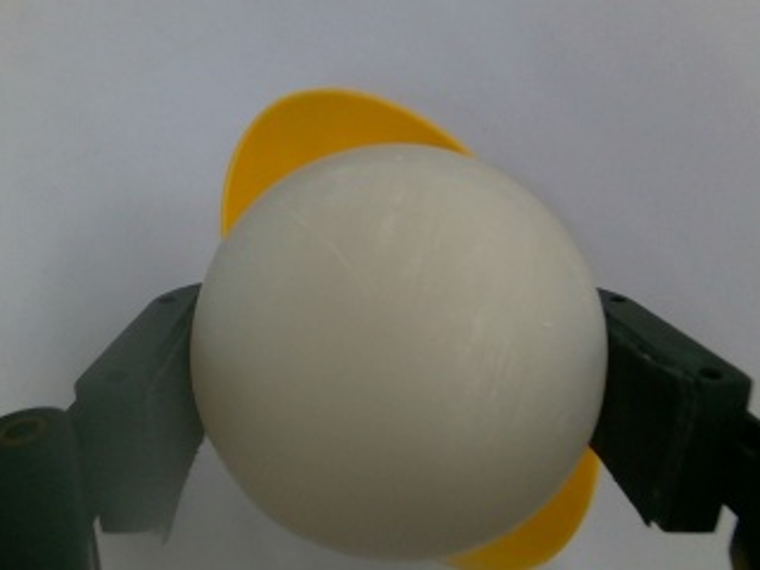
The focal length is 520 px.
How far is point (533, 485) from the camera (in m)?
0.070
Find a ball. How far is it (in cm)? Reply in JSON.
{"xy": [400, 352], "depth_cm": 6.7}
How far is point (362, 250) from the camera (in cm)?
6.9
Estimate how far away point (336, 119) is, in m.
0.141
